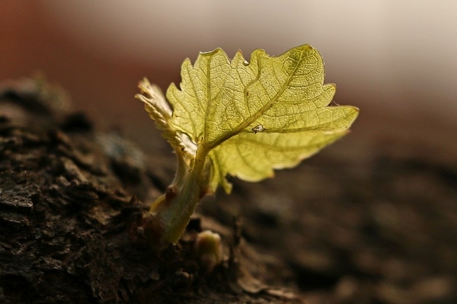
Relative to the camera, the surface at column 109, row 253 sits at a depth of 0.167 m.
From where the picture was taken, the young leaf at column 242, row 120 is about 0.164 m away.
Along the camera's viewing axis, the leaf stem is 0.165 m out.
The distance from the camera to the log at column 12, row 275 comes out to 0.158 m.
